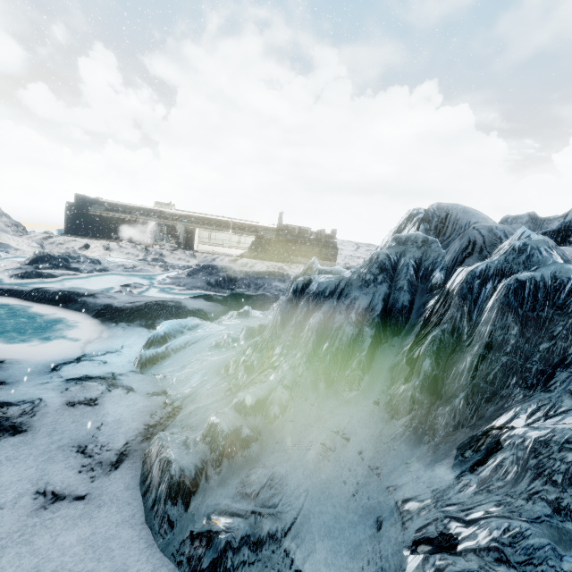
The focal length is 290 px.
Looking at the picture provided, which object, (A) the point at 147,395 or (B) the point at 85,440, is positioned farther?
(A) the point at 147,395

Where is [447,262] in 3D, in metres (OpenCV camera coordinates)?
(2.79, -0.41, 4.95)

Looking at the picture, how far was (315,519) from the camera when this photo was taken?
2961 millimetres

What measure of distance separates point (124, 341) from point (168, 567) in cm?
723

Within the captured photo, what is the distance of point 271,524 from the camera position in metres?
2.99

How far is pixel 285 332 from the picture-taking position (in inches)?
209

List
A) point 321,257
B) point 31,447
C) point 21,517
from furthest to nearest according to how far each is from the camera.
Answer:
point 321,257, point 31,447, point 21,517

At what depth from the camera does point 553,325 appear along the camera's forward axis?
9.21ft

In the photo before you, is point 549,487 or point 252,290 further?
point 252,290

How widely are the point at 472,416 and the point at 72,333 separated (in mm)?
11283

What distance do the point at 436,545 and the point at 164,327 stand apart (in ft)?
27.4

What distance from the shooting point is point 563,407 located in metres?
2.43

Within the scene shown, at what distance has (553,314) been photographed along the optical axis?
283cm

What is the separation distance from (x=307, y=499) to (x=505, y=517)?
182cm

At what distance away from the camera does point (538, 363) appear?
2.79 m

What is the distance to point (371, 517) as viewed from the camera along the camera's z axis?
284cm

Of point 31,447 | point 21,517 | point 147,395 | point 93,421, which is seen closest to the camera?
point 21,517

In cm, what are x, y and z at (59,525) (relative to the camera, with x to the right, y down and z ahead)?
(-278, 294, 351)

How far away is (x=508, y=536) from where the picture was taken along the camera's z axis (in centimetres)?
207

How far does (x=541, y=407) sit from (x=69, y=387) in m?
7.57

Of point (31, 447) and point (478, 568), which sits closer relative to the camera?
point (478, 568)

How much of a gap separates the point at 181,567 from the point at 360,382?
9.71 ft

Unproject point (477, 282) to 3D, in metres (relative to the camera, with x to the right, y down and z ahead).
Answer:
(2.38, -0.04, 3.55)
